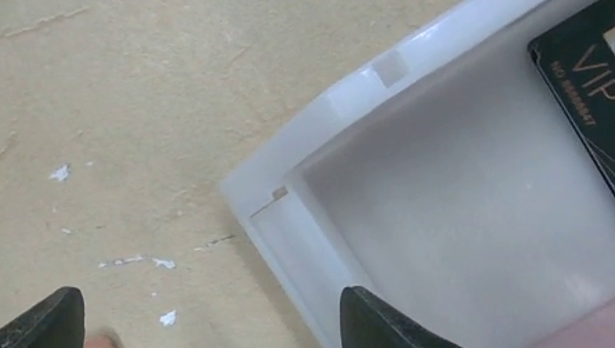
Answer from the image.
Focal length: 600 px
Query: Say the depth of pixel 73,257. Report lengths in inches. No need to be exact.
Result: approx. 9 inches
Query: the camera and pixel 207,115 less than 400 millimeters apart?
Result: yes
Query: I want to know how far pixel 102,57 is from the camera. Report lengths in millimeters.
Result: approx. 228 millimeters
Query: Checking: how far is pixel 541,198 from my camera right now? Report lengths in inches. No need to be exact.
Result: approx. 9 inches
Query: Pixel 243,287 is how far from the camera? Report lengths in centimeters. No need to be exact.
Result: approx. 23 centimeters
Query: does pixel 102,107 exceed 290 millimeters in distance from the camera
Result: no
